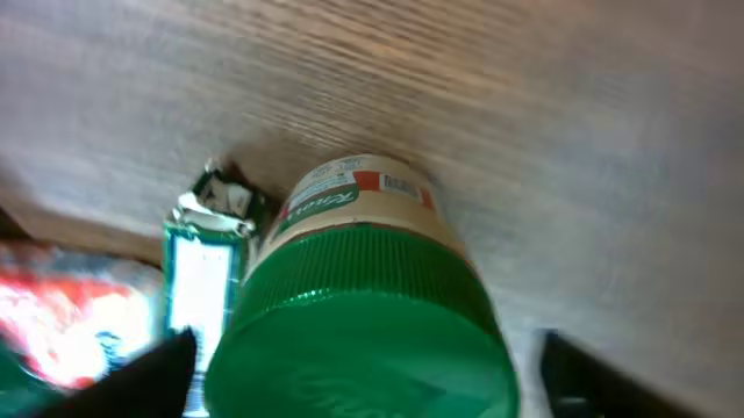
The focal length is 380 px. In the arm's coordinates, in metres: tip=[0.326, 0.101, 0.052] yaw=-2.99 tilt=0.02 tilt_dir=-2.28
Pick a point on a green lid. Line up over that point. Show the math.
Green lid: pixel (362, 325)
Going straight down, the gripper lands at: (367, 345)
Error right in the picture ≈ -0.001 m
Error up in the picture ≈ 0.023 m
Picture right, in the arm's axes = (cos(yaw), sin(yaw)) = (cos(-2.99), sin(-2.99)) = (-0.989, -0.151)
Picture up, in the arm's axes = (-sin(yaw), cos(yaw)) = (0.151, -0.989)
Move = error right × picture right + error up × picture up = -0.001 × (-0.989, -0.151) + 0.023 × (0.151, -0.989) = (0.004, -0.023) m
Goal = tip + move = (0.326, 0.101) + (0.004, -0.023) = (0.330, 0.078) m
Distance to move = √(0.004² + (-0.023)²) = 0.023 m
Already lined up (within 0.02 m)? 0.023 ≥ 0.02, so no
